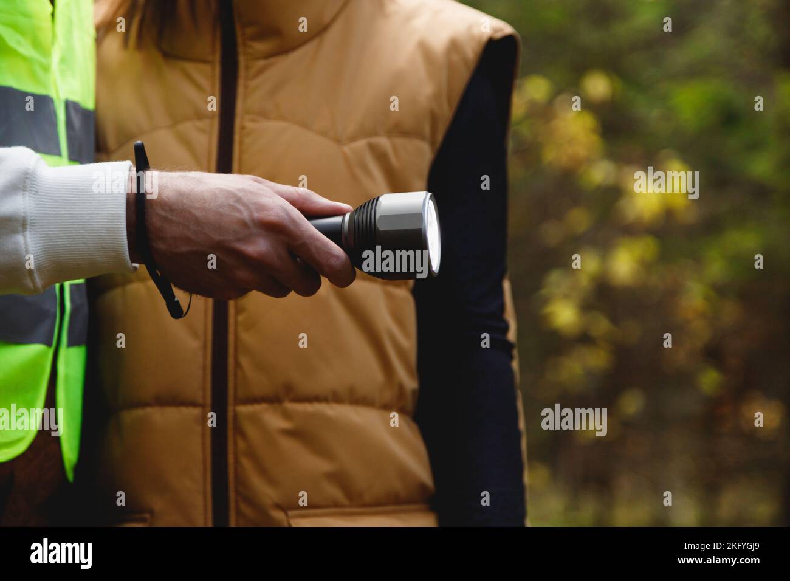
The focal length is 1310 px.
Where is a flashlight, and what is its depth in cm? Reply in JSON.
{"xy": [390, 236], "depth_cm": 89.7}
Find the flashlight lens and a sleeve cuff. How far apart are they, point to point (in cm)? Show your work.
Flashlight lens: at (433, 236), depth: about 92.0 cm
Sleeve cuff: at (78, 221), depth: about 88.8 cm
Offset across the image: about 24.2 cm
Depth offset = 92.0 - 88.8 = 3.2 cm
Straight-line distance = sqrt(offset across the image^2 + depth offset^2) = sqrt(24.2^2 + 3.2^2) = 24.4 cm
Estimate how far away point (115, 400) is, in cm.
109.3
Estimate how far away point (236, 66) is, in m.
1.117
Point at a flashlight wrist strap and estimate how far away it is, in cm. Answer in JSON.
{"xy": [144, 236], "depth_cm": 89.8}
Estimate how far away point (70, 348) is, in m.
1.044
